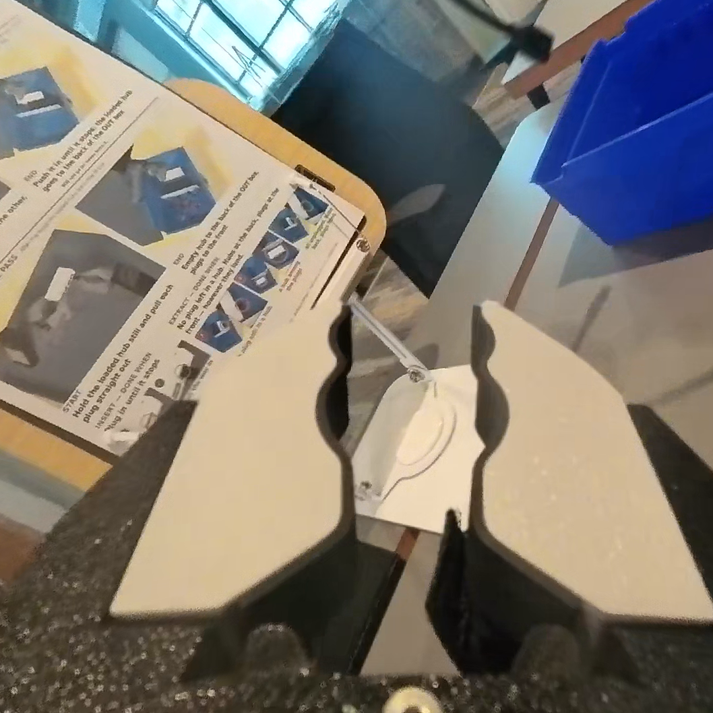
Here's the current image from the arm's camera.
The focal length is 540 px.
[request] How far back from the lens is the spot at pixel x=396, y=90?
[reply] 52.7 in
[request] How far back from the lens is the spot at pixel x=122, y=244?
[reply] 17.0 in
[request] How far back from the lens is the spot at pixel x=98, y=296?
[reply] 16.3 in
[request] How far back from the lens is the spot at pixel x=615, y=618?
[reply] 2.4 in
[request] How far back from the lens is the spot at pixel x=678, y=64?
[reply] 19.2 in
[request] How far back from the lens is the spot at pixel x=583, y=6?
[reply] 29.1 in
